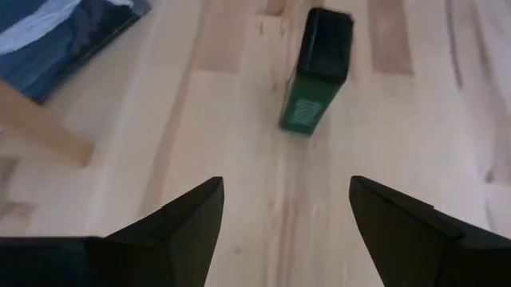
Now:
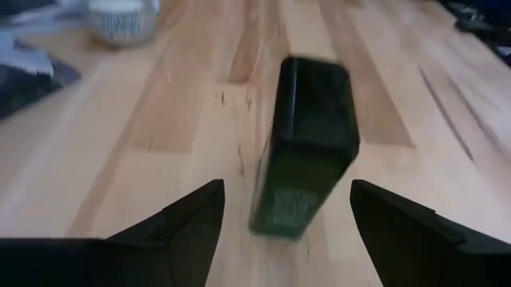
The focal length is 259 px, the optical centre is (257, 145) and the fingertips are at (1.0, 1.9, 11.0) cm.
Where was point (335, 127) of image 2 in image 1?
[335, 64]
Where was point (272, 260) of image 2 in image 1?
[292, 147]
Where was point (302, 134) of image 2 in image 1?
[314, 67]
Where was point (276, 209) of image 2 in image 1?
[296, 114]
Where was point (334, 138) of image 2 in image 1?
[334, 71]
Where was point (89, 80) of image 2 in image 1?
[159, 10]
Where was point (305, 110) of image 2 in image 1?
[318, 52]
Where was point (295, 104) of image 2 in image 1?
[313, 46]
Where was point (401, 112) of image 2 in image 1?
[411, 46]
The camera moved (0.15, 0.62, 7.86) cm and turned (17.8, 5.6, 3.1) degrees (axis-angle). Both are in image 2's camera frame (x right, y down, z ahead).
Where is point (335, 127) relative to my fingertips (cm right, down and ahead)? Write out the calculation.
In image 1: (335, 64)
Lens distortion: small
Corrected for the turn = (335, 64) rotated by (-17.8, -5.6, -3.1) degrees = (303, 145)
Disparity in x = 303 - 335 = -32 px
Pixels from centre = 303 - 257 = 46 px
Depth = (focal length * move right - pixels from centre * move ahead) / disparity = (259 * 0.15 - 46 * 7.86) / (-32) = (38.85 - 361.56) / (-32) = -322.71 / (-32) = 10.1 cm
Right of the camera = (x - centre x) * depth / focal length = (335 - 257) * 10.1 / 259 = 3.0 cm
Down from the camera = (y - centre y) * depth / focal length = (127 - 145) * 10.1 / 259 = -0.7 cm
From the fingertips = (right, down, depth) - fingertips = (3.0, -0.7, 10.1) - (1.0, 1.9, 11.0) = (2.0, -2.6, -0.9) cm
Between the fingers? no
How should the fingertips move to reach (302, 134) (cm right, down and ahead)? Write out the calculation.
In image 1: (314, 67)
Lens distortion: small
Corrected for the turn = (314, 67) rotated by (-17.8, -5.6, -3.1) degrees = (284, 148)
Disparity in x = 284 - 302 = -18 px
Pixels from centre = 284 - 257 = 27 px
Depth = (focal length * move right - pixels from centre * move ahead) / disparity = (259 * 0.15 - 27 * 7.86) / (-18) = (38.85 - 212.22) / (-18) = -173.37 / (-18) = 9.6 cm
Right of the camera = (x - centre x) * depth / focal length = (302 - 257) * 9.6 / 259 = 1.7 cm
Down from the camera = (y - centre y) * depth / focal length = (134 - 145) * 9.6 / 259 = -0.4 cm
From the fingertips = (right, down, depth) - fingertips = (1.7, -0.4, 9.6) - (1.0, 1.9, 11.0) = (0.7, -2.3, -1.4) cm
Between the fingers? no
